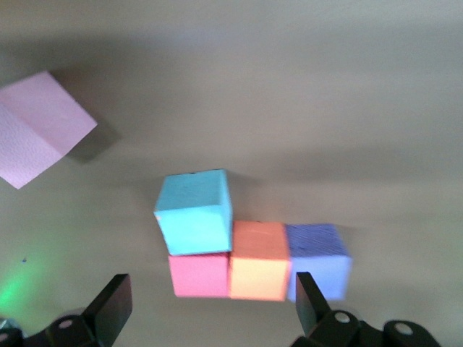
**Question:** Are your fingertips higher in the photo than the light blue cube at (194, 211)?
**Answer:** No.

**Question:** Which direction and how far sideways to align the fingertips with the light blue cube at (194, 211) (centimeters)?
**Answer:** About 2.3 cm to the left, I think.

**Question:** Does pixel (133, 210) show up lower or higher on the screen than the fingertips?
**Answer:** In the photo, pixel (133, 210) appears higher than the fingertips.

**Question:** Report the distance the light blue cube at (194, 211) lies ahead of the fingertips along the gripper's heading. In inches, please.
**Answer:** The light blue cube at (194, 211) is 3.4 in ahead.

